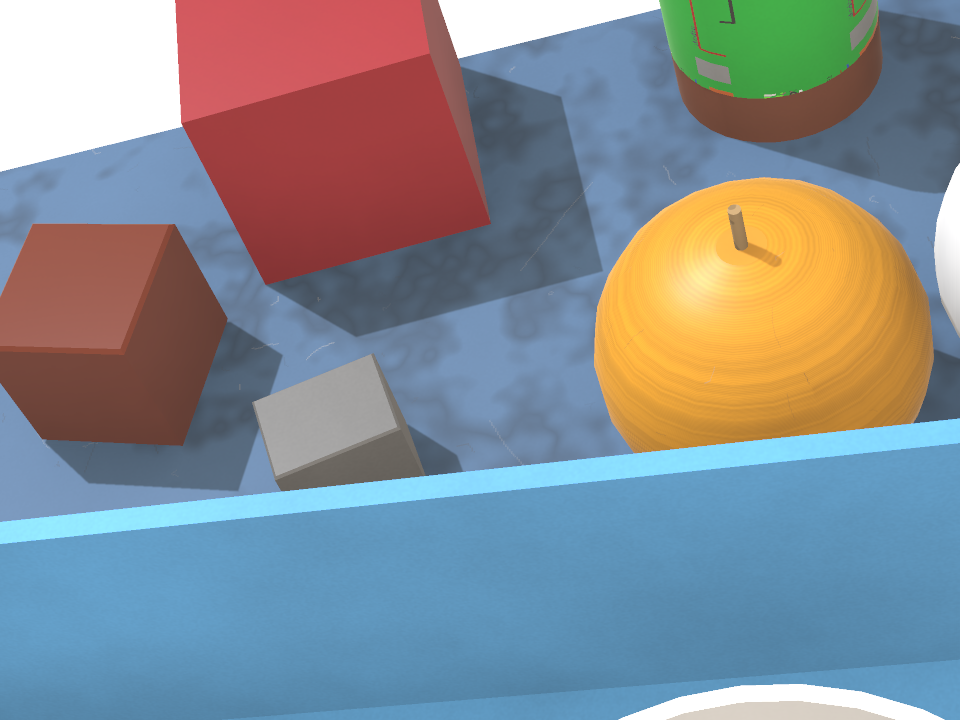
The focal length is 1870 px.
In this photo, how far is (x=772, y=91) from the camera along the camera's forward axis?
1.406 feet

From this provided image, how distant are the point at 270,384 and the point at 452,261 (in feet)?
0.171

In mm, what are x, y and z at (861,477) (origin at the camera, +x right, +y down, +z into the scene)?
(62, 19, 302)

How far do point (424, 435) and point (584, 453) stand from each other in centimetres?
3.7

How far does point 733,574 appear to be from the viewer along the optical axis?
1.074 feet

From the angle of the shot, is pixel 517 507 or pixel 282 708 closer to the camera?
pixel 517 507

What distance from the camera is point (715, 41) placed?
0.421 metres

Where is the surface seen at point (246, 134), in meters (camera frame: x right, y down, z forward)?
(-0.052, -0.050, 0.415)

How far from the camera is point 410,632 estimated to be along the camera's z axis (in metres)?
0.348

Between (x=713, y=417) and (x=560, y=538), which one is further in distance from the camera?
(x=713, y=417)

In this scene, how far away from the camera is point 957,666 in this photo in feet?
1.143

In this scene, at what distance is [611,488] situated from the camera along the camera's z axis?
1.007 feet

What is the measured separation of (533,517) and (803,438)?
4.7cm

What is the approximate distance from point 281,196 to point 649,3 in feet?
3.225

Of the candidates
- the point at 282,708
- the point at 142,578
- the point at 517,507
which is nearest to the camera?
the point at 517,507

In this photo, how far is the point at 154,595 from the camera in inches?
13.39

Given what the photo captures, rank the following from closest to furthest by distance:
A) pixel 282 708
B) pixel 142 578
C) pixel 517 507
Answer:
1. pixel 517 507
2. pixel 142 578
3. pixel 282 708

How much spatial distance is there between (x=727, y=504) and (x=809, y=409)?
0.125ft

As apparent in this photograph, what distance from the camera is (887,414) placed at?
0.347 metres

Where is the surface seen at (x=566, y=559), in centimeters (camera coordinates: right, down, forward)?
(1.5, 3.5, 32.5)

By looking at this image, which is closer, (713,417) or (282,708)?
(713,417)

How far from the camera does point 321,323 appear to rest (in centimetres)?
44.2

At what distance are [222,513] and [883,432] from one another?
0.367 feet
